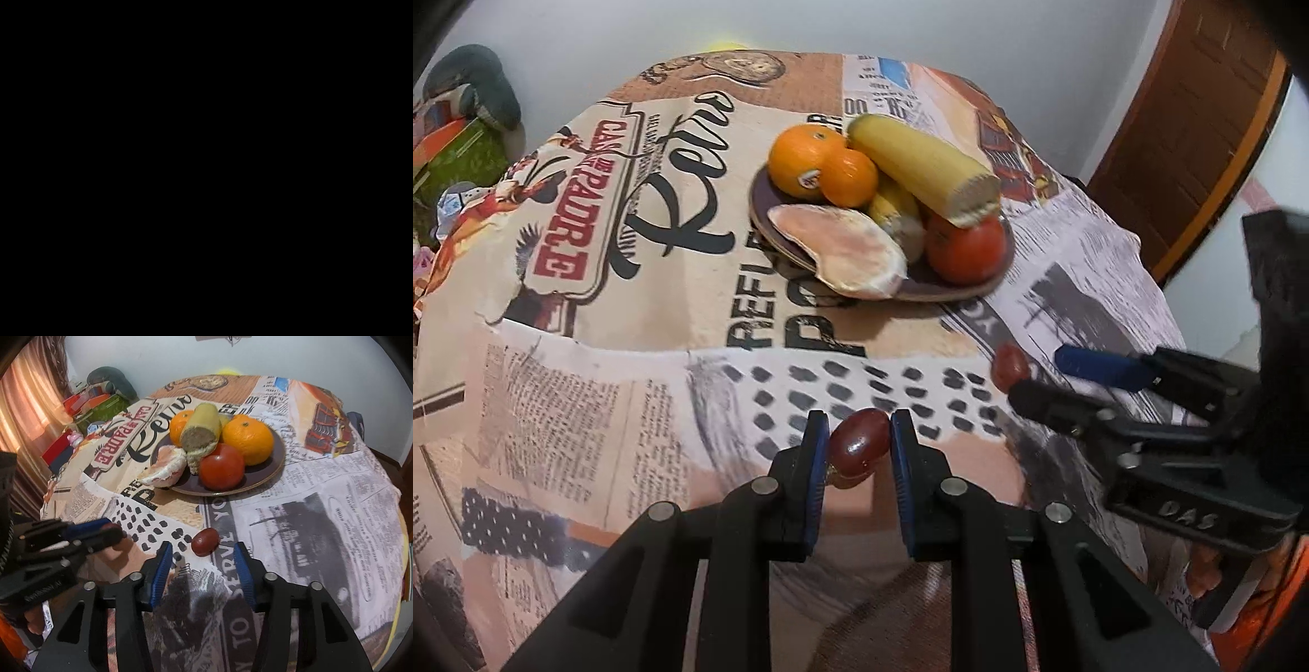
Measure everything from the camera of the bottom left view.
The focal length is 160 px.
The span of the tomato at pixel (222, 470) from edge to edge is 5 cm.
